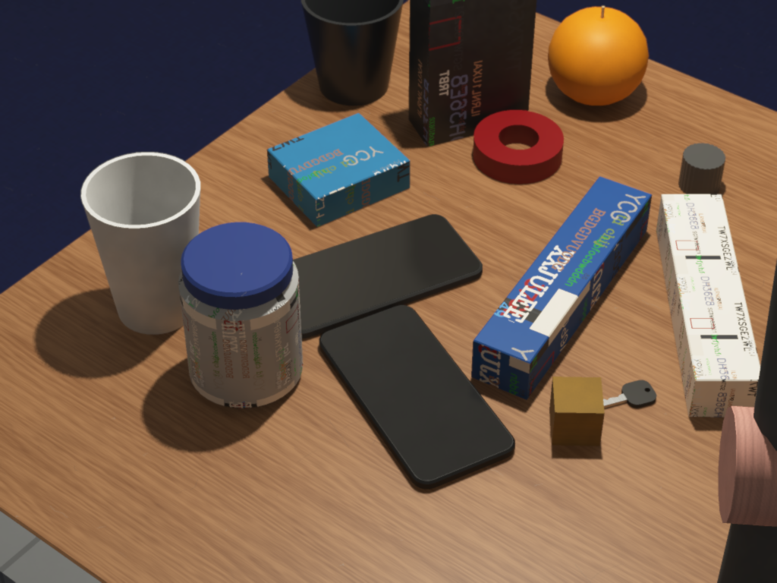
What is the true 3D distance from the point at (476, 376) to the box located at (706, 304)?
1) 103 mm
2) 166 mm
2
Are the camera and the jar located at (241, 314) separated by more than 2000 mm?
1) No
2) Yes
1
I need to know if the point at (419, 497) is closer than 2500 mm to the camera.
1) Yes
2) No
1
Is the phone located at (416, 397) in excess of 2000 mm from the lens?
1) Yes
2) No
2
